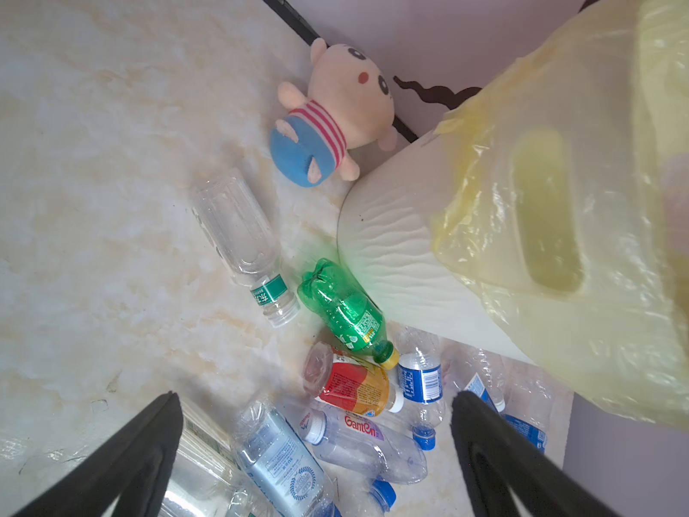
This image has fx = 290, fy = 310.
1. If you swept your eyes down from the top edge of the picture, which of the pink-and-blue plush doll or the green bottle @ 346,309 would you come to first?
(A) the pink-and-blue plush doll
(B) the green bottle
A
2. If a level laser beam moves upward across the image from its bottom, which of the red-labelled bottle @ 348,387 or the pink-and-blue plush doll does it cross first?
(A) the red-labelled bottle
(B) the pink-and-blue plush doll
A
